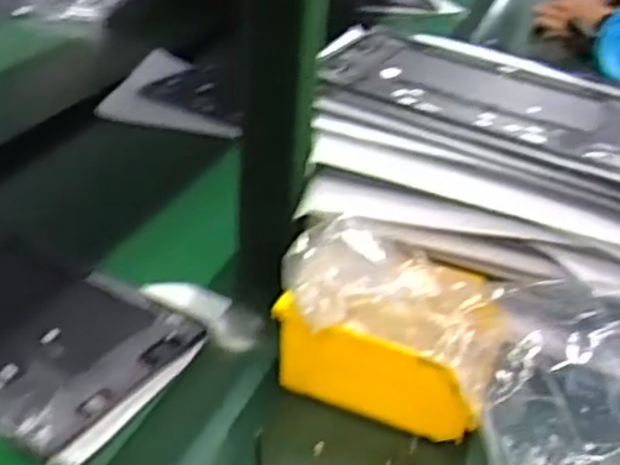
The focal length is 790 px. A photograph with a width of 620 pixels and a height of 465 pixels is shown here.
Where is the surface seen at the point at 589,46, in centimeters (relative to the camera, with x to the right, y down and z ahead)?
(42.8, -28.6, 122.1)

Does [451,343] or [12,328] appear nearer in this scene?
[451,343]

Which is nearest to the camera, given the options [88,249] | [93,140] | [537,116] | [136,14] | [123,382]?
[123,382]

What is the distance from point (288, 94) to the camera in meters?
0.51

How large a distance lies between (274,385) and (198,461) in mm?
84

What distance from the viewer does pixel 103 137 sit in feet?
2.53

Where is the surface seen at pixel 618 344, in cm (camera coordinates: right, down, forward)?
(19.0, 6.9, 49.4)

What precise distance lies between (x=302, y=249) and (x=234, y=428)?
0.13 metres

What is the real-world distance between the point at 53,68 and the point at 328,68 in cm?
74.4

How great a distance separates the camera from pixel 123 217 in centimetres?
69.8

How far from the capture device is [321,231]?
477 millimetres

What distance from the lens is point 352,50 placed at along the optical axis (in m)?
0.67

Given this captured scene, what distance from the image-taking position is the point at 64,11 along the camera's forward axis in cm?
123.1

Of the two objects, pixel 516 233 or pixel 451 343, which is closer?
pixel 451 343

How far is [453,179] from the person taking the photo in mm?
592

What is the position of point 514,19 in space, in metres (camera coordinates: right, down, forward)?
(0.397, -0.416, 1.545)

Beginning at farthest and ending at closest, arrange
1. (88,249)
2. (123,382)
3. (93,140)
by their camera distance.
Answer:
(93,140), (88,249), (123,382)

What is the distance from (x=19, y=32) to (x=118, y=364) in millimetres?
831

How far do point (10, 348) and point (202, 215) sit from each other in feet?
0.67

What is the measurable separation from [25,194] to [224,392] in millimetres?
314

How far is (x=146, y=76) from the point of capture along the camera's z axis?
1.04m

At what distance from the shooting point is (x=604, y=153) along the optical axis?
54.5 cm

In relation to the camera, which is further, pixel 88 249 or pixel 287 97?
pixel 88 249
